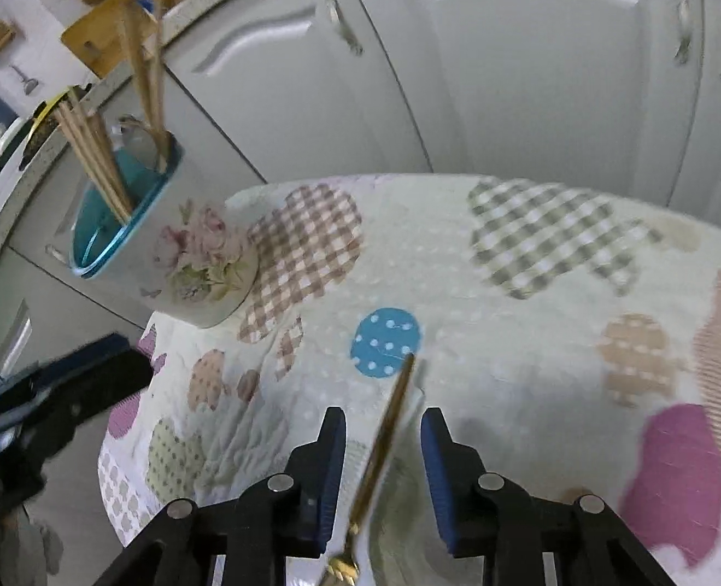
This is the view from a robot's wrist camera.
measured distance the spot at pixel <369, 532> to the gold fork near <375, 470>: 3.3cm
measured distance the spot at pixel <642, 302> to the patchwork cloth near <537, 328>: 6.5cm
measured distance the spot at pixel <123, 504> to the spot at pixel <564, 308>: 38.4cm
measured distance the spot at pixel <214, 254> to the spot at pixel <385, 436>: 16.6cm
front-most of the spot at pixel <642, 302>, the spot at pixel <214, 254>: The spot at pixel <642, 302>
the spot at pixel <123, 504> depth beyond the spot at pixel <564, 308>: 5.7cm
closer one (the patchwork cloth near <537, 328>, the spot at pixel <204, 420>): The patchwork cloth near <537, 328>
